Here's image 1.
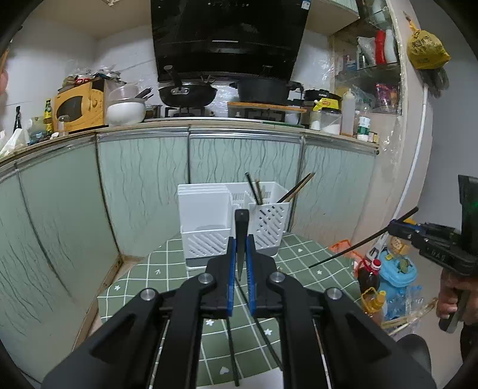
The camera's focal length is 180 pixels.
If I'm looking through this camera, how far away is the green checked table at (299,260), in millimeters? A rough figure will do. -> 456
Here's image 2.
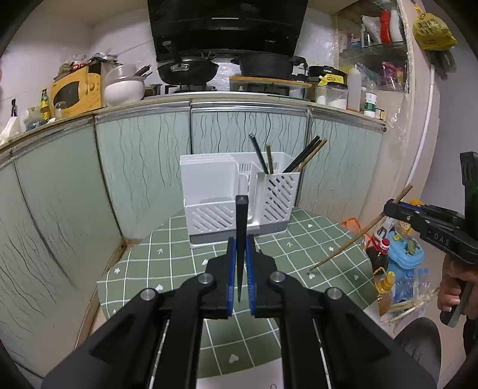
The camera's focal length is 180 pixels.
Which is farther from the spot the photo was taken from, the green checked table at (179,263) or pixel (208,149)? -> pixel (208,149)
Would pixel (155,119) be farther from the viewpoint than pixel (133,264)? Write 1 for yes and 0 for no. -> 1
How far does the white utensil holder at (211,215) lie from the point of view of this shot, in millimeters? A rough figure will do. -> 358
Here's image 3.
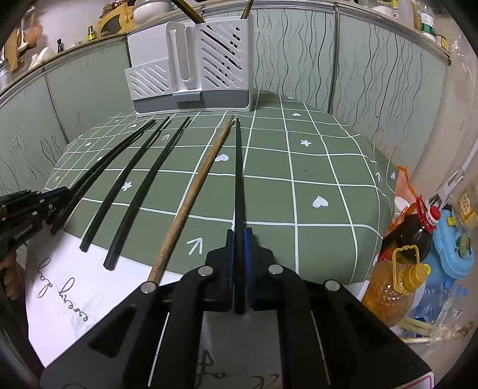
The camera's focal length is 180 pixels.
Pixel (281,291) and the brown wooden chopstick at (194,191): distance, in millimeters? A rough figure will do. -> 116
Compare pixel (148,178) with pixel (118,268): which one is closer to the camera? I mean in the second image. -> pixel (118,268)
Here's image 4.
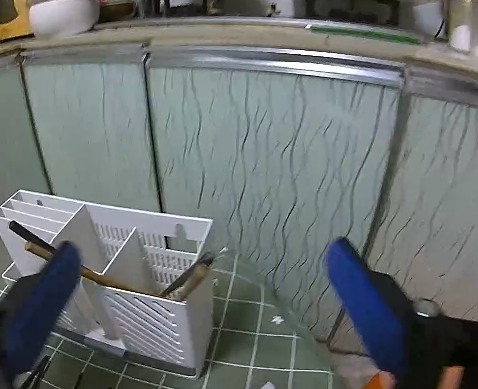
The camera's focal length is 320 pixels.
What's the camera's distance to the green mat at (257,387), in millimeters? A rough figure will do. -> 323
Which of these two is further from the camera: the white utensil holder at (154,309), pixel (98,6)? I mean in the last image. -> pixel (98,6)
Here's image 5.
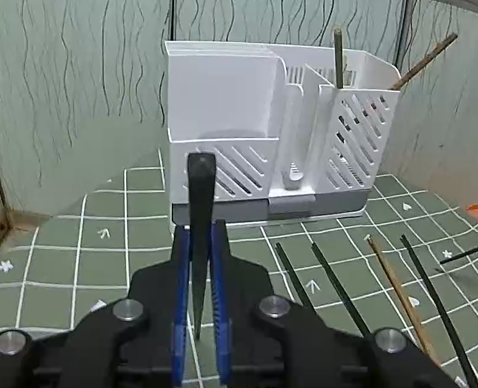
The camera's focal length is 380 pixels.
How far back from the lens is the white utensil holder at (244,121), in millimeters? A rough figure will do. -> 354
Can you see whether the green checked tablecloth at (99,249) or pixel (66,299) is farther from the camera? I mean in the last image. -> green checked tablecloth at (99,249)
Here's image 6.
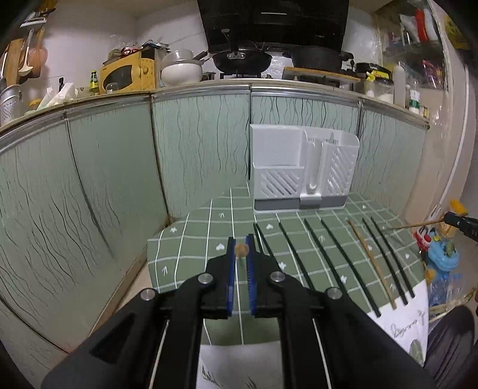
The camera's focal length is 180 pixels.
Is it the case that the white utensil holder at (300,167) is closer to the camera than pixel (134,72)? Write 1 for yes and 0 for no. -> 1
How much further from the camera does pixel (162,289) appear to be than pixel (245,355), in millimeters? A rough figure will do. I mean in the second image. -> 90
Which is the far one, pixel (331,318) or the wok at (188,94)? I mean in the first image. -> wok at (188,94)
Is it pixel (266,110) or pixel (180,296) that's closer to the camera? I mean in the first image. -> pixel (180,296)
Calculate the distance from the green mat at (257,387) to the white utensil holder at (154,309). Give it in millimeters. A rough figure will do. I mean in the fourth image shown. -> 176
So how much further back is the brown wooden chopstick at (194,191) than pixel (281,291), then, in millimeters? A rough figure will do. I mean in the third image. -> 92
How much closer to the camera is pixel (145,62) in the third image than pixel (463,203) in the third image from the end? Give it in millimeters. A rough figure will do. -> 174
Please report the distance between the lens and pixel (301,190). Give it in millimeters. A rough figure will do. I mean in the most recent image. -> 387
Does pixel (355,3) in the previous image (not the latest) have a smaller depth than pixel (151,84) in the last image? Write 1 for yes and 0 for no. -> 1
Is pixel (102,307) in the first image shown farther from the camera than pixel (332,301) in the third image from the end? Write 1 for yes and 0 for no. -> 0
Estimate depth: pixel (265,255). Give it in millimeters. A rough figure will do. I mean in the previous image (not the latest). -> 379
